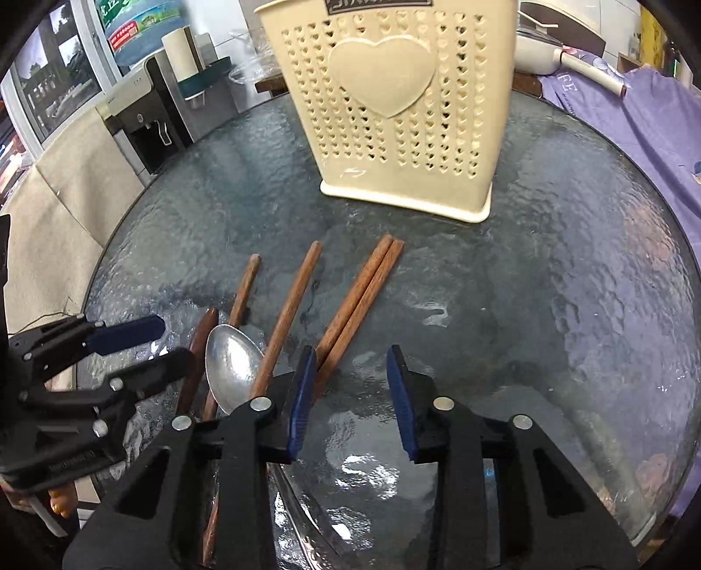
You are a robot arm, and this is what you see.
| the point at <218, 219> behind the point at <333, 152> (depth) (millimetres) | 52 |
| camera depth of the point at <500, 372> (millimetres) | 116 |
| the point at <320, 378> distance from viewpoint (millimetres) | 131 |
